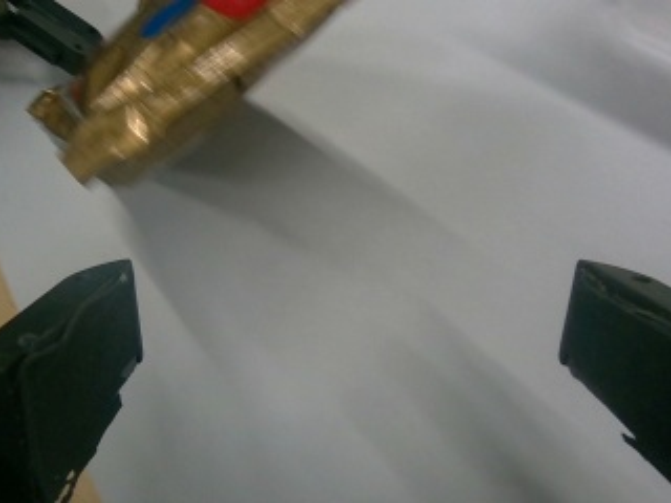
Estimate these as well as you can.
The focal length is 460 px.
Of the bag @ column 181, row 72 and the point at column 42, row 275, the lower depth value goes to the bag @ column 181, row 72.
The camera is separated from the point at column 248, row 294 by 160 millimeters.
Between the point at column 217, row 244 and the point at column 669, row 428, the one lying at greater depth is the point at column 217, row 244.
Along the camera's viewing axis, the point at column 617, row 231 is 150 millimeters out.
